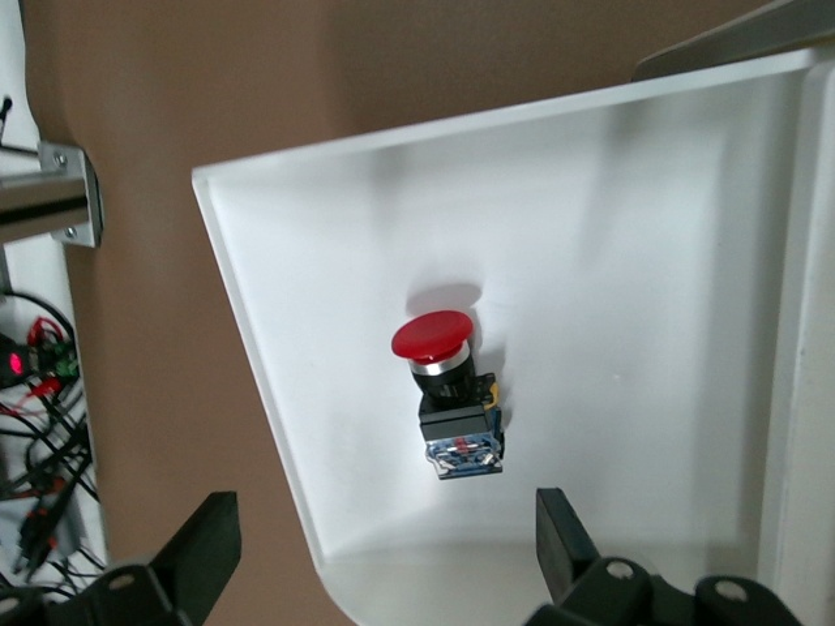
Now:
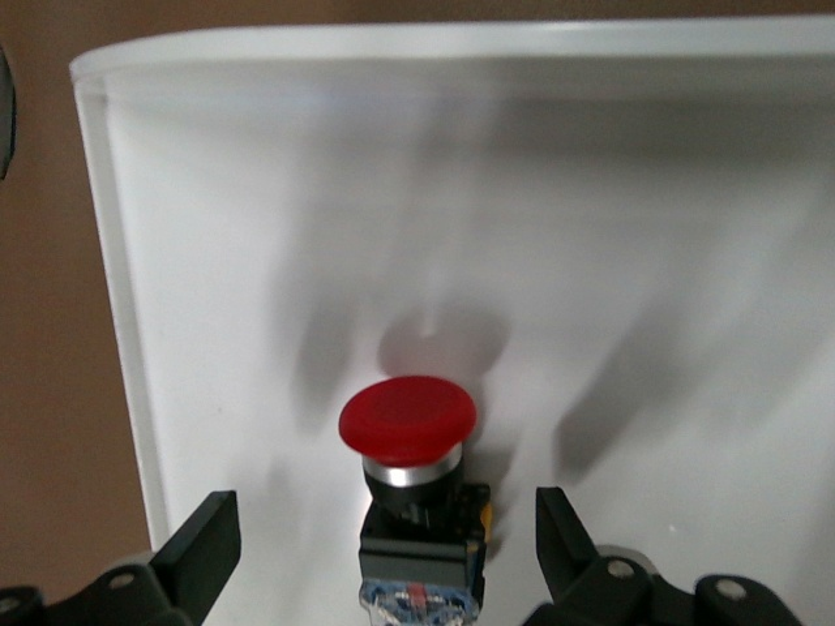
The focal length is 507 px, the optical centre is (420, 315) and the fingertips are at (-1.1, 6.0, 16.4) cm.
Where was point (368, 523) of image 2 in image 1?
[422, 407]
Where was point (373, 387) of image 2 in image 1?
[408, 323]
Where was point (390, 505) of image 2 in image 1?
[432, 389]
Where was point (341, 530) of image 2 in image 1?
[406, 424]
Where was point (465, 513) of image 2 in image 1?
[480, 390]
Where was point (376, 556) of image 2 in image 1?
[430, 425]
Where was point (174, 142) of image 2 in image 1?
[254, 199]
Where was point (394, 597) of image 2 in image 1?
[448, 451]
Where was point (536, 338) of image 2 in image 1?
[501, 273]
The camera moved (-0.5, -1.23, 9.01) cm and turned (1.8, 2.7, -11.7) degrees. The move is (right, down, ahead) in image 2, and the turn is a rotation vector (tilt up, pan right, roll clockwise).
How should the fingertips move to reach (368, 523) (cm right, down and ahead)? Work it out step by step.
Same point in image 1: (422, 407)
Lens distortion: small
Corrected for the turn = (422, 407) rotated by (-1.8, -2.7, 11.7) degrees = (378, 420)
Disparity in y = 420 − 523 = -103 px
Pixels from centre = 420 − 315 = 105 px
Depth = (focal length × move down − pixels from centre × move ahead) ÷ disparity = (507 × (-1.23) − 105 × 9.01) ÷ (-103) = (-623.61 − 946.05) ÷ (-103) = -1569.66 ÷ (-103) = 15.2 cm
Right of the camera = (x − centre x) × depth ÷ focal length = (368 − 420) × 15.2 ÷ 507 = -1.6 cm
Down from the camera = (y − centre y) × depth ÷ focal length = (523 − 315) × 15.2 ÷ 507 = 6.2 cm
Offset = (right, down, depth) − fingertips = (-1.6, 6.2, 15.2) − (-1.1, 6.0, 16.4) = (-0.5, 0.2, -1.2) cm
Would the fingertips close on that exact spot? yes
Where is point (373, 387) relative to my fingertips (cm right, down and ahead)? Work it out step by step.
Same point in image 1: (408, 323)
Lens distortion: small
Corrected for the turn = (408, 323) rotated by (-1.8, -2.7, 11.7) degrees = (381, 334)
Disparity in y = 334 − 387 = -53 px
Pixels from centre = 334 − 315 = 19 px
Depth = (focal length × move down − pixels from centre × move ahead) ÷ disparity = (507 × (-1.23) − 19 × 9.01) ÷ (-53) = (-623.61 − 171.19) ÷ (-53) = -794.8 ÷ (-53) = 15.0 cm
Right of the camera = (x − centre x) × depth ÷ focal length = (373 − 420) × 15.0 ÷ 507 = -1.4 cm
Down from the camera = (y − centre y) × depth ÷ focal length = (387 − 315) × 15.0 ÷ 507 = 2.1 cm
Offset = (right, down, depth) − fingertips = (-1.4, 2.1, 15.0) − (-1.1, 6.0, 16.4) = (-0.3, -3.9, -1.4) cm
Would the fingertips close on that exact spot? no
